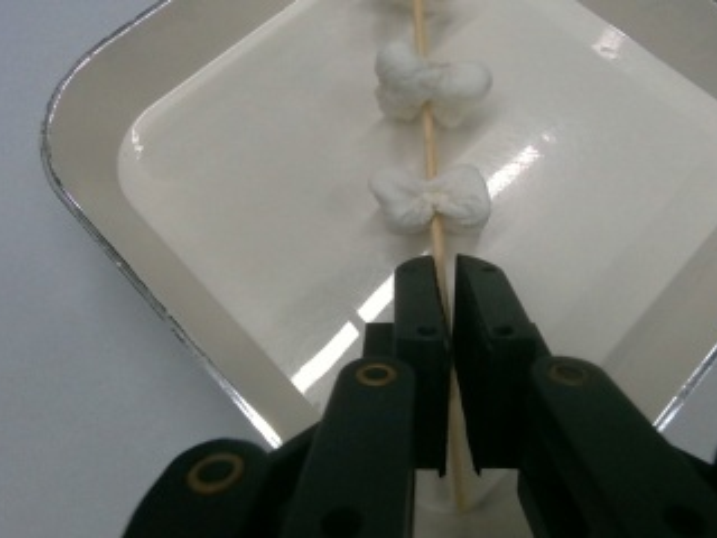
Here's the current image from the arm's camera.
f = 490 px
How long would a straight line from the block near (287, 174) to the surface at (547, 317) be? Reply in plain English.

I can't tell, because I don't see any block.

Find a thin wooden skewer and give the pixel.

(431, 153)

